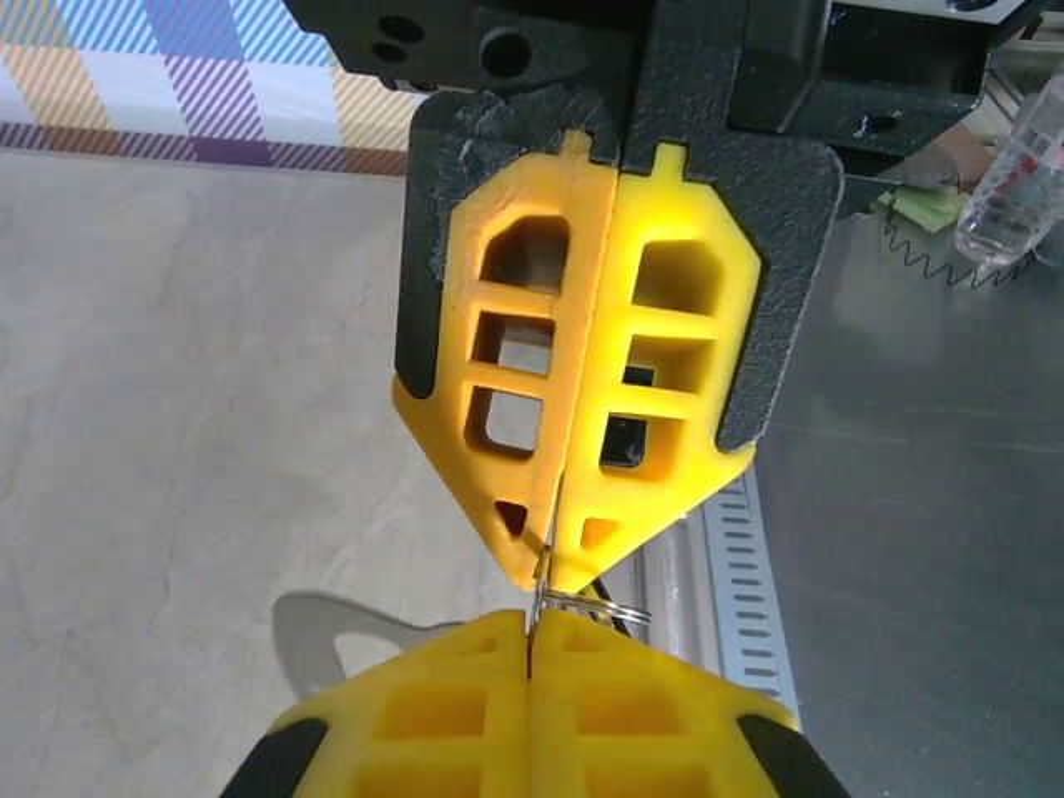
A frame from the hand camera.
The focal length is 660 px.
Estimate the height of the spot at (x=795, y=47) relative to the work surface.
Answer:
35.6 centimetres.
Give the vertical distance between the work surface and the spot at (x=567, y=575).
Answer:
29.6 centimetres.
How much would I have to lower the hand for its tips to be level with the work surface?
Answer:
29.2 centimetres.
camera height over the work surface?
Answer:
38.6 centimetres.
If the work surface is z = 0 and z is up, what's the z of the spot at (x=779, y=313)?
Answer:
33.1 centimetres.
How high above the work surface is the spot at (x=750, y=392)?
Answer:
32.2 centimetres.
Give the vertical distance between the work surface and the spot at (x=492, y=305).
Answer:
32.9 centimetres.
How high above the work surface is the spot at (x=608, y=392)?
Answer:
32.1 centimetres.
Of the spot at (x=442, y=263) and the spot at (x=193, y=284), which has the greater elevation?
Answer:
The spot at (x=442, y=263).
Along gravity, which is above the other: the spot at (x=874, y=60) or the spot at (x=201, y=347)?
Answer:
The spot at (x=874, y=60).
